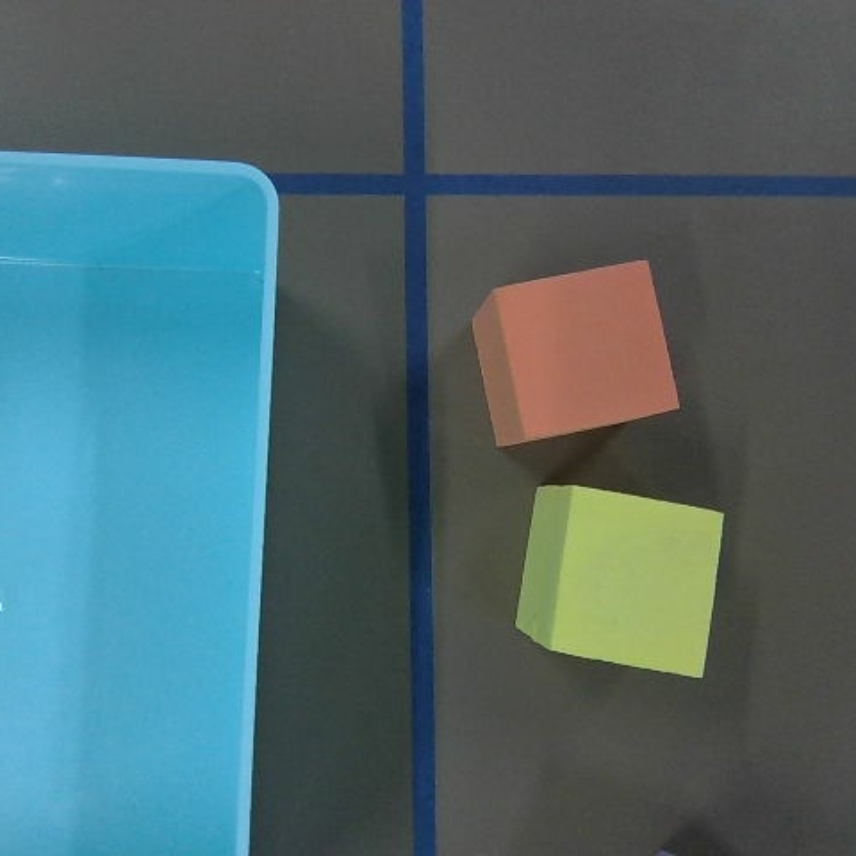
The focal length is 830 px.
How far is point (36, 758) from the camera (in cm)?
35.7
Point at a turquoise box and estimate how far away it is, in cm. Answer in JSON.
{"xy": [25, 498], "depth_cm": 36.4}
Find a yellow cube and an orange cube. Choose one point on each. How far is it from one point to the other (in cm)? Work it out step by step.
Yellow cube: pixel (621, 580), depth ≈ 31.8 cm
Orange cube: pixel (578, 353), depth ≈ 32.4 cm
Offset in the image plane ≈ 8.9 cm
Depth offset = 32.4 - 31.8 = 0.6 cm
Total distance = sqrt(offset in the image plane^2 + depth offset^2) = sqrt(8.9^2 + 0.6^2) = 8.9 cm
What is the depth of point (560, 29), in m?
0.39
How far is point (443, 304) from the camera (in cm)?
38.1
